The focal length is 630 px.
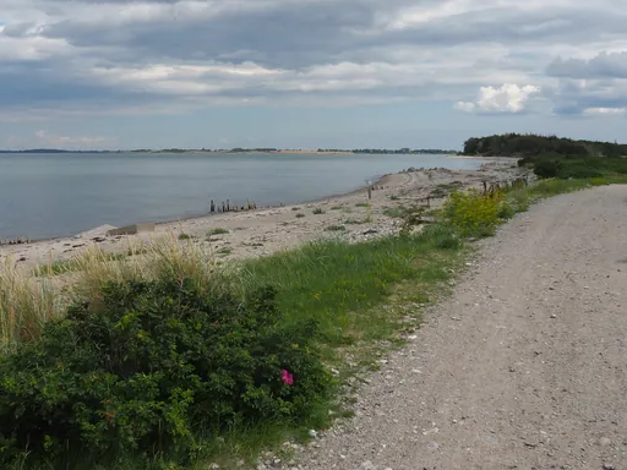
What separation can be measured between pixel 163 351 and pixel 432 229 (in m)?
11.5

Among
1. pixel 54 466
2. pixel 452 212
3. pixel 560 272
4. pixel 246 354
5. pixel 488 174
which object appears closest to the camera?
pixel 54 466

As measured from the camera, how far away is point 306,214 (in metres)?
31.8

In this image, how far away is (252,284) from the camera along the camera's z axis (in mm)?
8826

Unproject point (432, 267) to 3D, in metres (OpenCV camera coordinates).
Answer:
(2.15, 0.58, 11.44)

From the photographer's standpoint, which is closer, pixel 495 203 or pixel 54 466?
pixel 54 466

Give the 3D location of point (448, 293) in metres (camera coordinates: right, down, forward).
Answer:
(2.08, 0.89, 9.79)

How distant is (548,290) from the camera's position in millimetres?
9892

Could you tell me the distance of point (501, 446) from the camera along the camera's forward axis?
475 centimetres

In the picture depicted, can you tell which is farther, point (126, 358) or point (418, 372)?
point (418, 372)

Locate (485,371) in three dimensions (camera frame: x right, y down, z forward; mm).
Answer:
(1703, 1349, 6332)

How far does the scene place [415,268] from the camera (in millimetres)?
11179

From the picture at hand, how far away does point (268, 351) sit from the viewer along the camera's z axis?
5.57 meters

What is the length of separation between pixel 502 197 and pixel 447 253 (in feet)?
34.3

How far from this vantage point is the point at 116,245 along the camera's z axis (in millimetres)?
21676

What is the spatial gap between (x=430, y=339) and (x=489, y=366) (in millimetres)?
1088

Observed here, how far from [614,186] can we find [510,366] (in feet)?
105

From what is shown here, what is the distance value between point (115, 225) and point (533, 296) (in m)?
30.4

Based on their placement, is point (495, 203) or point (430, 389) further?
point (495, 203)

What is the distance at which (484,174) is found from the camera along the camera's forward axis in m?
72.2

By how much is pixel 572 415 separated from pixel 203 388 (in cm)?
301

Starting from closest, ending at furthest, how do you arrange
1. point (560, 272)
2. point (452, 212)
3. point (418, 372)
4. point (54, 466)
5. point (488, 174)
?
1. point (54, 466)
2. point (418, 372)
3. point (560, 272)
4. point (452, 212)
5. point (488, 174)

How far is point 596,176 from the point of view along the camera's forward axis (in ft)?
138
